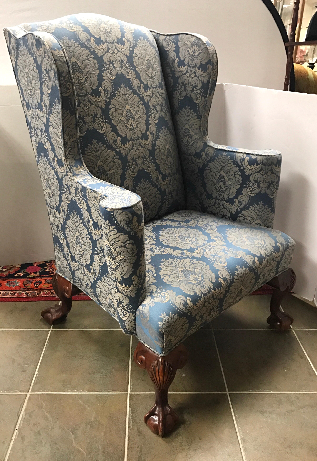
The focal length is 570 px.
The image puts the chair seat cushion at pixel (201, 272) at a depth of 5.4 ft.
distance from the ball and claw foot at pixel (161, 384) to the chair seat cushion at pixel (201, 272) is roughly 1.1 ft
